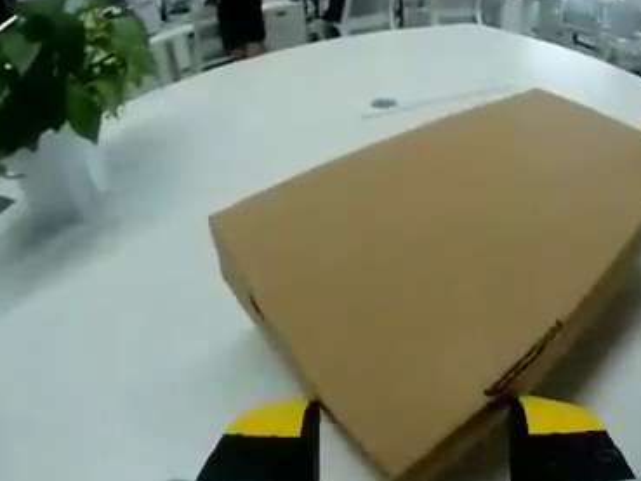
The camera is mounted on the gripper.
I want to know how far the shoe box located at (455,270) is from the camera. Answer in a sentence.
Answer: The shoe box located at (455,270) appears at a camera distance of 0.126m.
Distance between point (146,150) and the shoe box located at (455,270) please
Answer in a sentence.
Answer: Point (146,150) and the shoe box located at (455,270) sit about 0.556m from each other.
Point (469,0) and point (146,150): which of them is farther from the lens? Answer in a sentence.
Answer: Between point (469,0) and point (146,150), the object deeper in the scene is point (469,0).
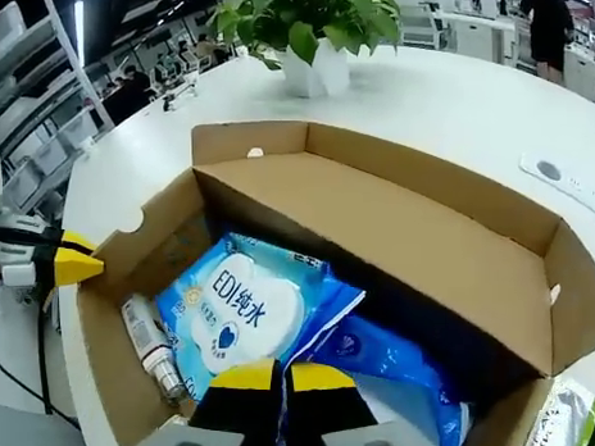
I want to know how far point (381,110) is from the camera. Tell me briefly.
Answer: Point (381,110) appears at a camera distance of 0.418m.
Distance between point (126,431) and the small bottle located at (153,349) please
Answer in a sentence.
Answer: Point (126,431) and the small bottle located at (153,349) sit about 0.091m from each other.
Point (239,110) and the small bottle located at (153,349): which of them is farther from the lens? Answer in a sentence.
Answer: Between point (239,110) and the small bottle located at (153,349), the object deeper in the scene is point (239,110).
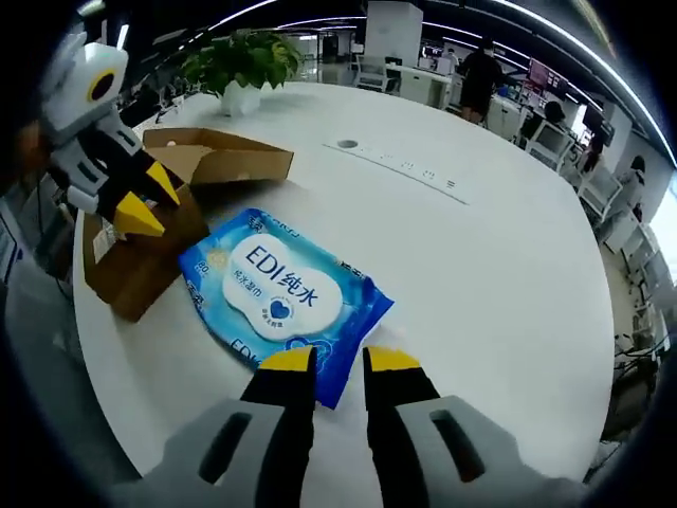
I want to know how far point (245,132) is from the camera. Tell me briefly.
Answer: Point (245,132) appears at a camera distance of 0.465m.
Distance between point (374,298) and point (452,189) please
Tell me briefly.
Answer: Point (374,298) and point (452,189) sit about 0.267m from each other.
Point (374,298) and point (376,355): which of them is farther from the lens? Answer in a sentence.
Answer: Between point (374,298) and point (376,355), the object deeper in the scene is point (374,298).
